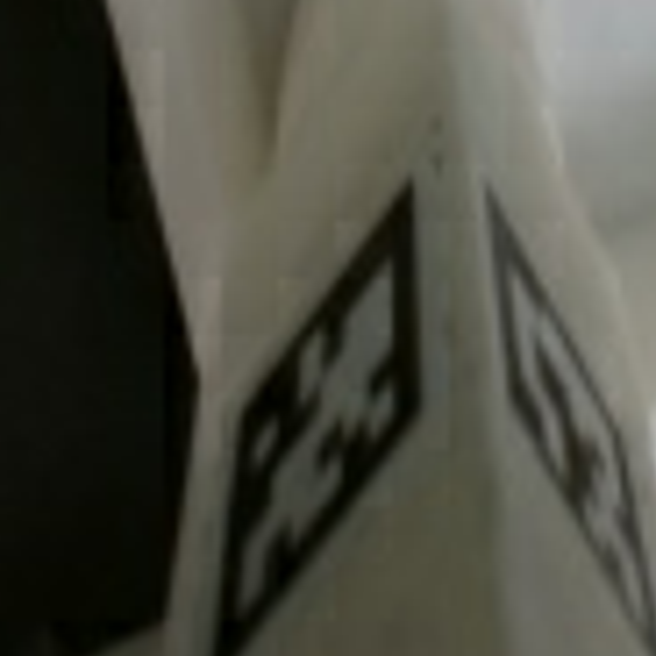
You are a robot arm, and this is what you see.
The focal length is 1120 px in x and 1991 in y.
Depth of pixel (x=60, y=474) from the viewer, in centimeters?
16.7 cm

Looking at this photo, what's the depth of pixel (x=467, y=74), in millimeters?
103 mm

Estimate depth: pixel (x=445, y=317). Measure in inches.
3.3 in

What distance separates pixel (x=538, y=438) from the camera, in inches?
3.1 in

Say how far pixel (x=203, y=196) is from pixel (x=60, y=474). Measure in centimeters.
5.2 cm

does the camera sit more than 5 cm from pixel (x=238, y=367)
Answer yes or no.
yes

